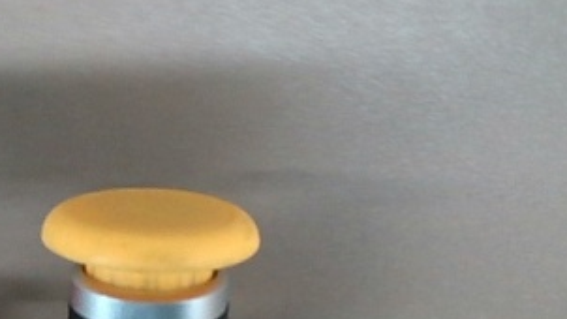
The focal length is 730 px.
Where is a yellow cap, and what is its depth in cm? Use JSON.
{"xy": [139, 239], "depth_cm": 12.6}
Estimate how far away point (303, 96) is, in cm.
17.1
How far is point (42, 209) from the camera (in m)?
0.18
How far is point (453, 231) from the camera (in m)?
0.17
